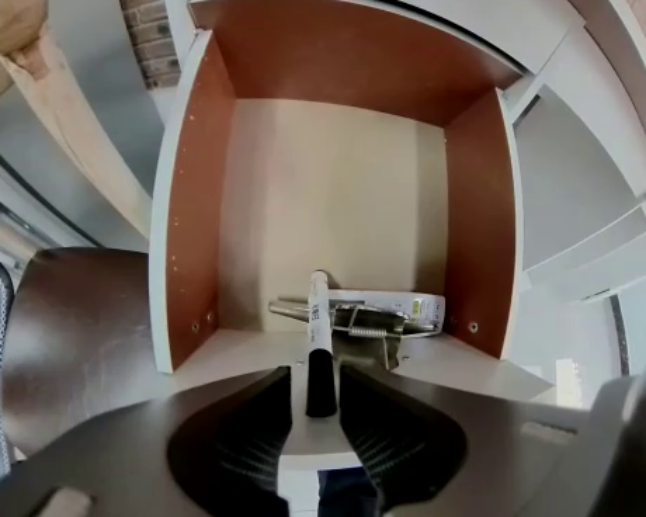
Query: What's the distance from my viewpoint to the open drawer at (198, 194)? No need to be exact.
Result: approximately 161 millimetres
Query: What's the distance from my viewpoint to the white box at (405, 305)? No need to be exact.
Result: approximately 222 millimetres
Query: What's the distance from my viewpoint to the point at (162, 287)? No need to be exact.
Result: approximately 118 millimetres
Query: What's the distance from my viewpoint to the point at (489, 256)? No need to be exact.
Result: approximately 182 millimetres
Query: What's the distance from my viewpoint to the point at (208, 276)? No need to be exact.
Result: approximately 195 millimetres
